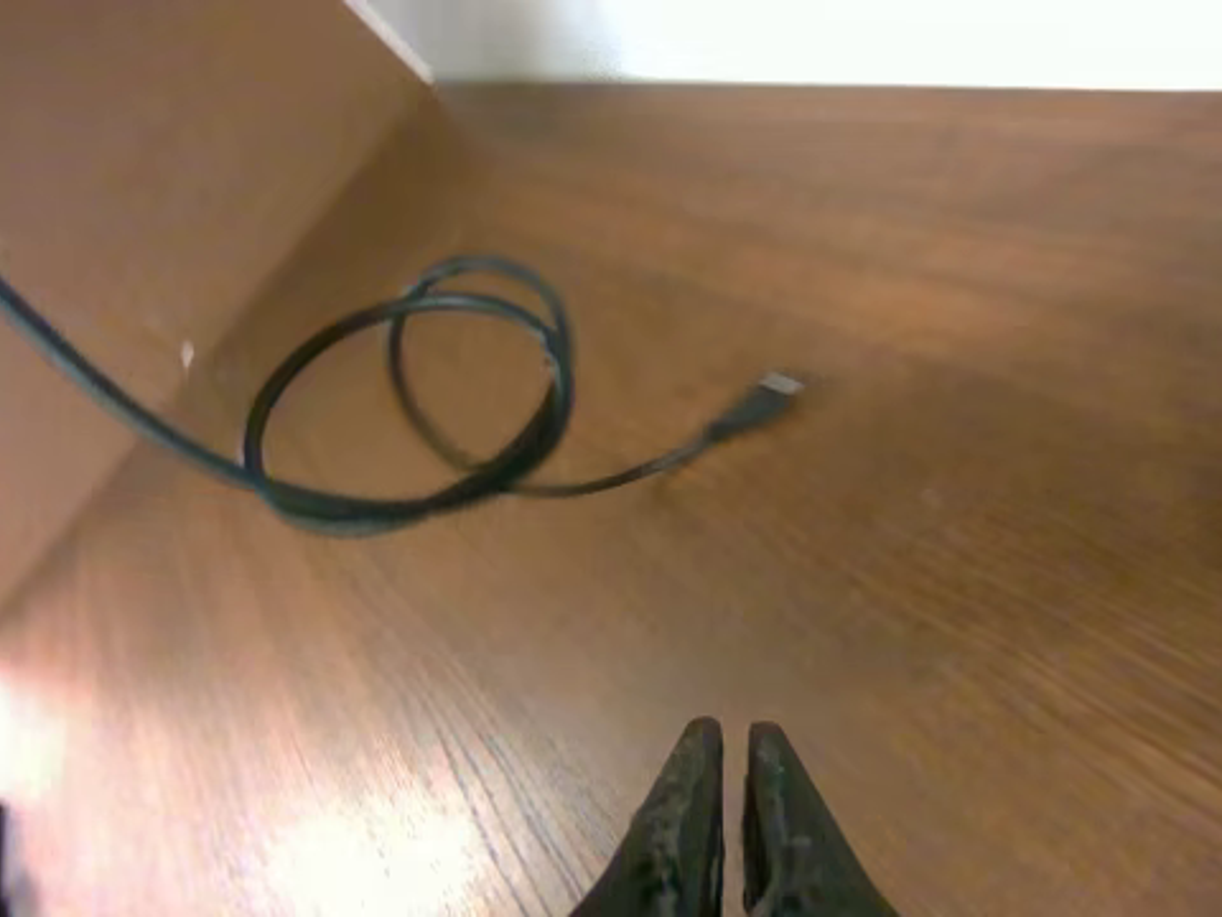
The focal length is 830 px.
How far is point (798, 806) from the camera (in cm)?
7.1
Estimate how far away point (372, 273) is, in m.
0.758
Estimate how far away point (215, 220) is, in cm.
89.5
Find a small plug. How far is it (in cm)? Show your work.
Pixel: (757, 408)
Opposite edges: (720, 443), (792, 378)
Apparent span = √((792 − 720)² + (443 − 378)²) = 97 px
True span ≈ 4.5 cm
Distance = focal length × true span / apparent span = 830 × 4.5 / 97 = 38.5 cm
